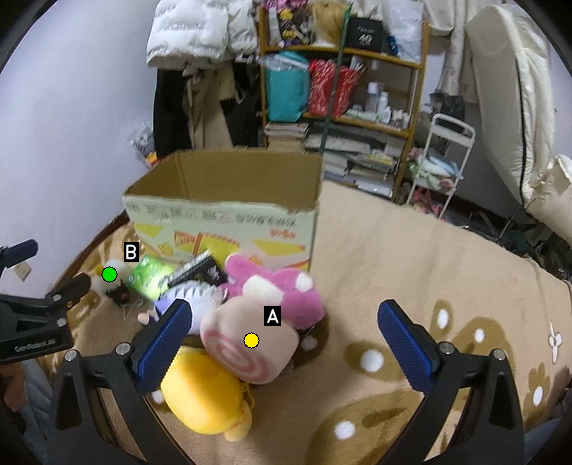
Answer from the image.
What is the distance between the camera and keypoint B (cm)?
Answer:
roughly 21.4 centimetres
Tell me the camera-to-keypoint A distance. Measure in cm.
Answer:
roughly 16.0 centimetres
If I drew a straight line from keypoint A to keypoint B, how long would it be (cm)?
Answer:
roughly 20.9 centimetres
